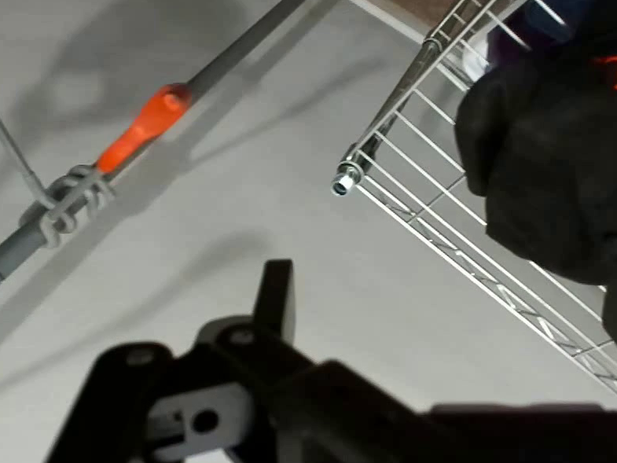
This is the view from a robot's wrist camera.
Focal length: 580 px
Question: Okay, point 389,218 versus point 188,432: which one's closer to the camera?
Answer: Point 188,432.

Question: For my depth test, please say which of point 516,124 and point 537,394 is the farther object.
Answer: Point 537,394.

Question: Which sits further from the lens, point 215,104 or point 402,92?
Answer: Point 215,104.

Question: I want to know how far point 304,79 is from the camera.
Answer: About 117.9 cm.

Question: How far do you reckon point 304,79 is from point 537,394?
Answer: About 73.5 cm.

Question: Next, the distance between point 516,124 and point 402,92.
Answer: About 14.3 cm.

